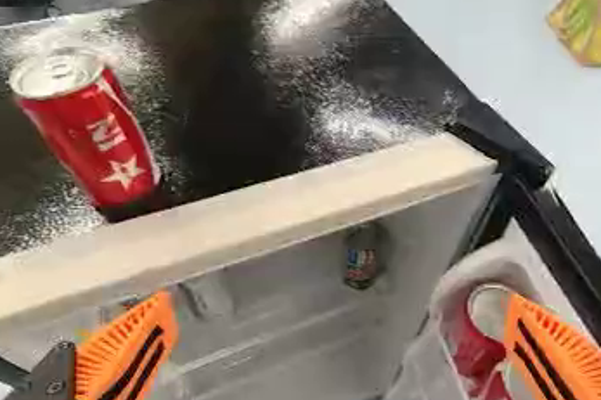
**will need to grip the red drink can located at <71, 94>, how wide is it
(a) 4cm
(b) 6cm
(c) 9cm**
b

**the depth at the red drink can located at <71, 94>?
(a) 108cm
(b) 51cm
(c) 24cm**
c

